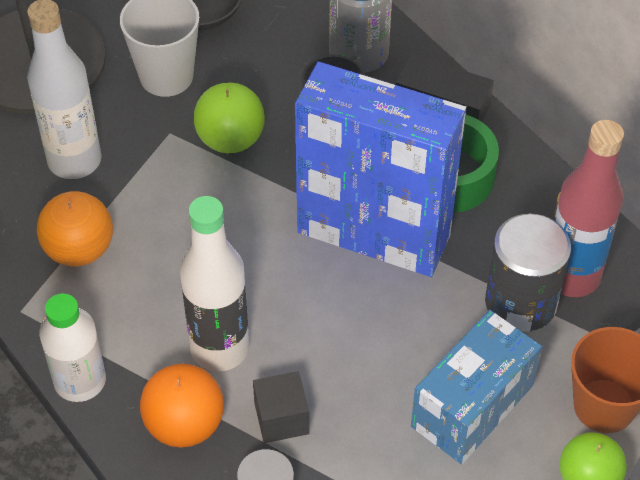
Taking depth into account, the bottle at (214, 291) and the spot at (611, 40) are 0.66 meters apart.
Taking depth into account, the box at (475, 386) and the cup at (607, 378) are 0.16 meters apart.
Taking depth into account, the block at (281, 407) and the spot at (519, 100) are 0.76 meters apart.
